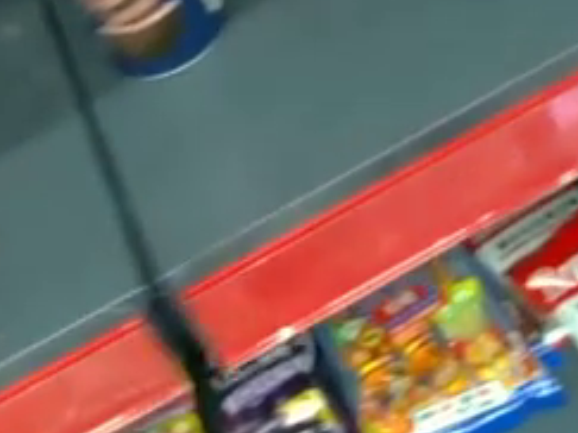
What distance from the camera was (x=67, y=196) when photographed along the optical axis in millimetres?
373

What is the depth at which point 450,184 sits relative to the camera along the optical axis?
0.310m

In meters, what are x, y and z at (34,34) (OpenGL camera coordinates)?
(-0.158, 0.112, -0.477)

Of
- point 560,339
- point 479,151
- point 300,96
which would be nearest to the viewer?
point 479,151

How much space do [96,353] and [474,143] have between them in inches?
6.72

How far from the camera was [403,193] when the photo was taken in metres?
0.309

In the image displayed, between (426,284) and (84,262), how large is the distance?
1.438 feet

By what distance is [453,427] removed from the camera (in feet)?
2.108

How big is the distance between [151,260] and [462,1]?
181 millimetres

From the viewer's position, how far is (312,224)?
310 mm

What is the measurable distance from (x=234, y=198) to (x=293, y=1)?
0.131 metres

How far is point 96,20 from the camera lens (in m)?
0.382

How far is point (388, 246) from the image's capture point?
0.314 meters

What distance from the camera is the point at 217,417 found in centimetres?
73.3

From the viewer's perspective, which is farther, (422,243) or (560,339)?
(560,339)

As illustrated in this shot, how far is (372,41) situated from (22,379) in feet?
0.703

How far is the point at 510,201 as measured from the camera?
31.5 cm

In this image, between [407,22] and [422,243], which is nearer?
[422,243]

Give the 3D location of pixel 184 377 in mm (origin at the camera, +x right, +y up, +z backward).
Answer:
(-44, -67, -319)

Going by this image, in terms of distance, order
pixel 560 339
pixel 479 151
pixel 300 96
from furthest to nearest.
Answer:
pixel 560 339, pixel 300 96, pixel 479 151

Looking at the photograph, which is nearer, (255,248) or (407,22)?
(255,248)

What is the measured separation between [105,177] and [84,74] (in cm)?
8.7

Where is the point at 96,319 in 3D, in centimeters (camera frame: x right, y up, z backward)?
(-8.0, -4.3, -31.7)
